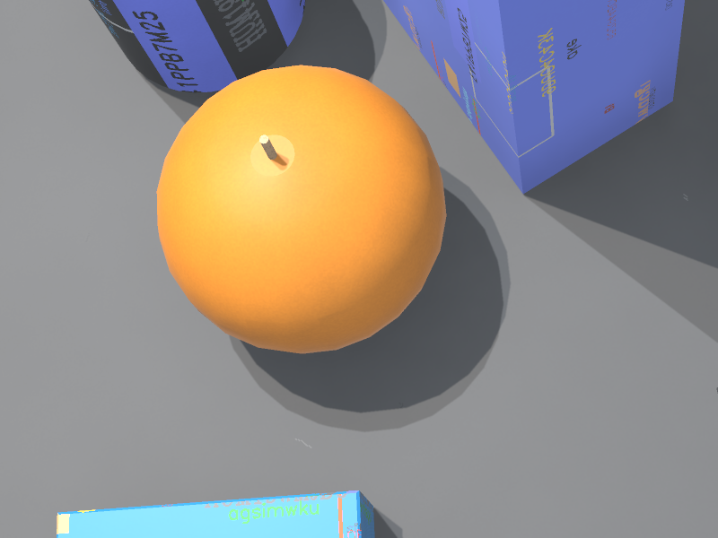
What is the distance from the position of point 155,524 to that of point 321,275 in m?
0.09

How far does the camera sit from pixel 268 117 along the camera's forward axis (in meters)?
0.37

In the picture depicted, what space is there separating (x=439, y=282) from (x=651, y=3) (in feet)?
0.36

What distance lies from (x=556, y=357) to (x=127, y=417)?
0.14 meters

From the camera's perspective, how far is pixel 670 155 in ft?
1.40

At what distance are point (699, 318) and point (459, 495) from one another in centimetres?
9.0

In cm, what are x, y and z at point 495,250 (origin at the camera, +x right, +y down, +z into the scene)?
(4.3, -0.6, 42.5)

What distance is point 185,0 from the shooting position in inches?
15.81

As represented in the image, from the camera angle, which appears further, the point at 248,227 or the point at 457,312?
the point at 457,312

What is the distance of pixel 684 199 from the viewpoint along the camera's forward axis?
1.381 feet

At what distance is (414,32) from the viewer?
0.44 m

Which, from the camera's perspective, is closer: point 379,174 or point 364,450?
point 379,174

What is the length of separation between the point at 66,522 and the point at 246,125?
12.5cm

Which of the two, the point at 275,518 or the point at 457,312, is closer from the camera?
the point at 275,518

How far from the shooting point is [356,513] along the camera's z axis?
14.84 inches

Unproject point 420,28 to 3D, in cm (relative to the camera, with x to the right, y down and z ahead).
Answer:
(1.9, -7.6, 42.8)

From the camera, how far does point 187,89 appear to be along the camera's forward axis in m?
0.45

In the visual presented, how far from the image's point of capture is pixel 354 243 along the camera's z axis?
36.1cm

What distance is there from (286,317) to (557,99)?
0.10 meters

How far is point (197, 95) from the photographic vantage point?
46.1 cm

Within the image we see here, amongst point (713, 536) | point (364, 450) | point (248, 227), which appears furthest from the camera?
point (364, 450)

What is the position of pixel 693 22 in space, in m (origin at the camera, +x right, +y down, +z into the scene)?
(0.108, -0.080, 0.441)

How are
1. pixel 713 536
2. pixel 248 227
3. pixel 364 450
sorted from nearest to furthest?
pixel 248 227 → pixel 713 536 → pixel 364 450
